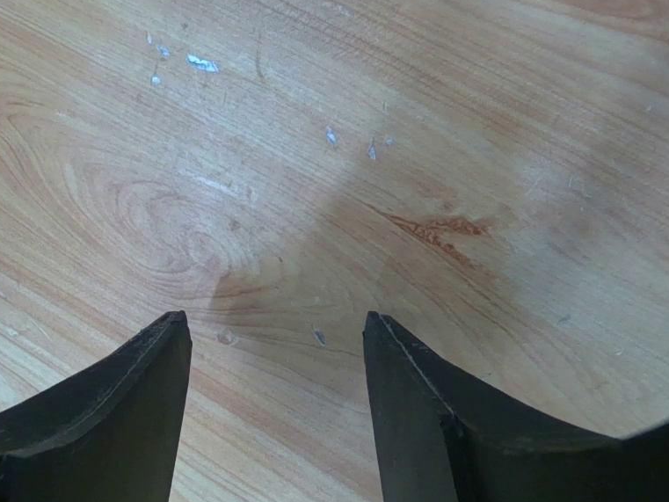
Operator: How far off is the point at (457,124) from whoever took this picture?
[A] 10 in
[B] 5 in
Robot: B
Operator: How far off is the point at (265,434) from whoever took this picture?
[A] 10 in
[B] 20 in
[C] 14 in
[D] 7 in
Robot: D
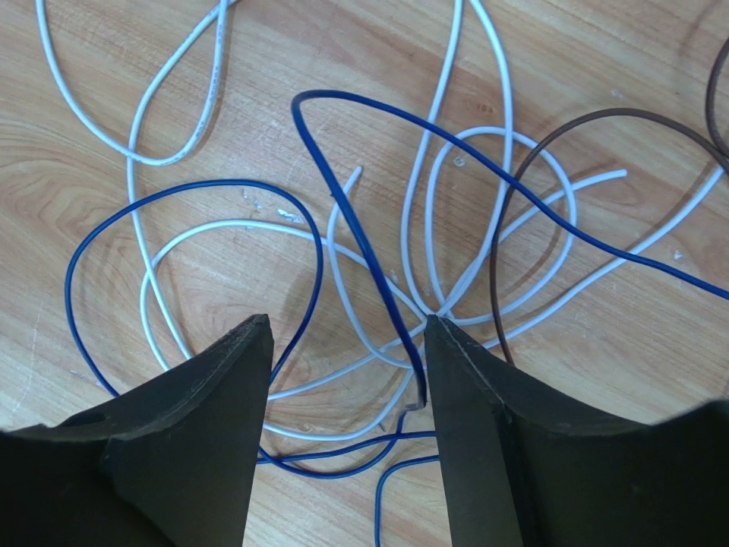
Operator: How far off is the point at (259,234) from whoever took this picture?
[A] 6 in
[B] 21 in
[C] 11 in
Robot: A
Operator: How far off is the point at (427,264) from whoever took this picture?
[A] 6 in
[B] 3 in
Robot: A
